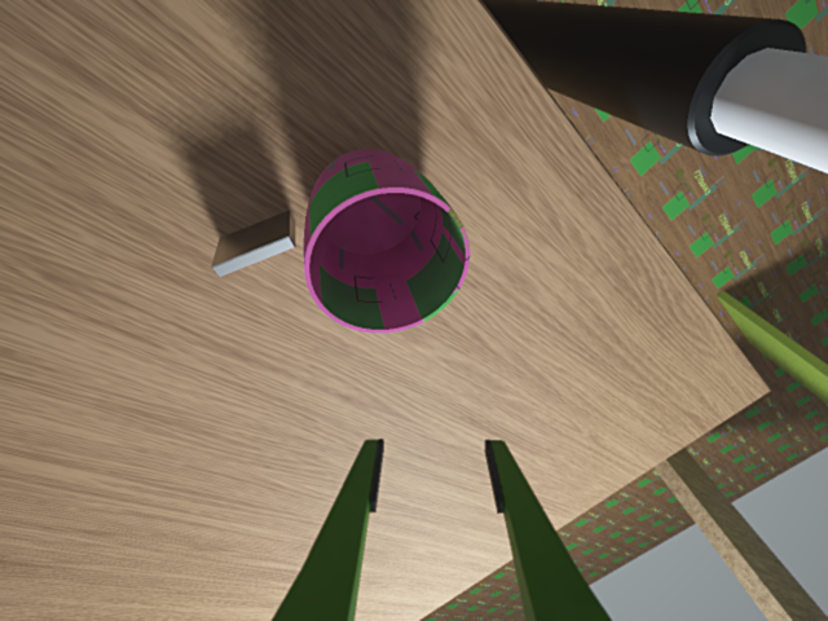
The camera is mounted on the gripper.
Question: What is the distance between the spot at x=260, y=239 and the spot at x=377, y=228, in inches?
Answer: 3.4

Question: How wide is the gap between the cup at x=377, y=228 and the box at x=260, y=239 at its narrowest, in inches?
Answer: 0.3

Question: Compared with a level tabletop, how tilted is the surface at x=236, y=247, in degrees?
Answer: 90

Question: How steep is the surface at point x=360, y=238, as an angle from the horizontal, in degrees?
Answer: 0

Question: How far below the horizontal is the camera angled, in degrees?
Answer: 51

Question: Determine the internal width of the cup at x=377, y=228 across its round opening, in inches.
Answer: 3.6

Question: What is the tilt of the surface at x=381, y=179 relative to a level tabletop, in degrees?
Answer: 89

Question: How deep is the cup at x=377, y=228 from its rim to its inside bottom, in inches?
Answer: 3.4

